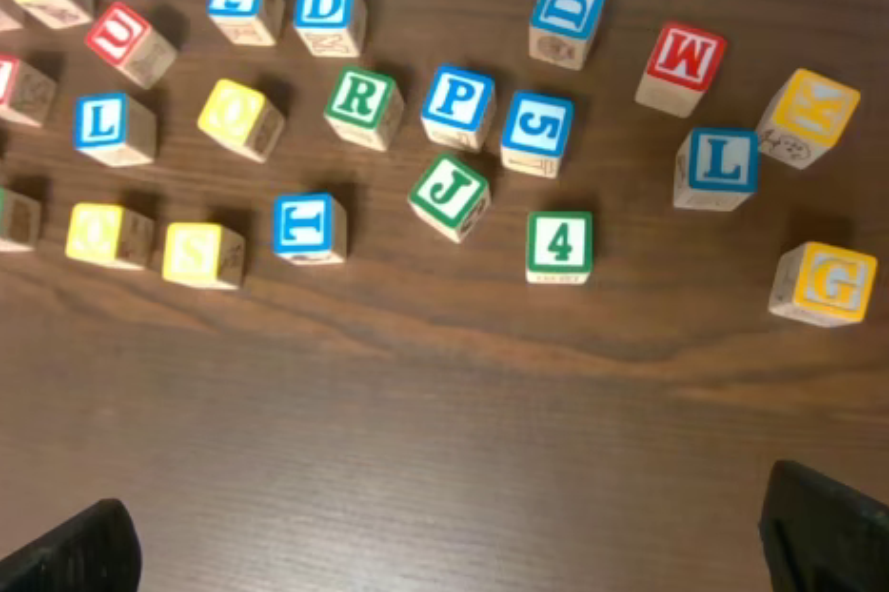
> What about the green-faced cube near (364, 109), within 57 cm of the jaw tips? Write 1 for yes and 0 for no.
1
> What about the wooden block near (686, 59), within 10 cm of the jaw tips? Write 1 for yes and 0 for no.
0
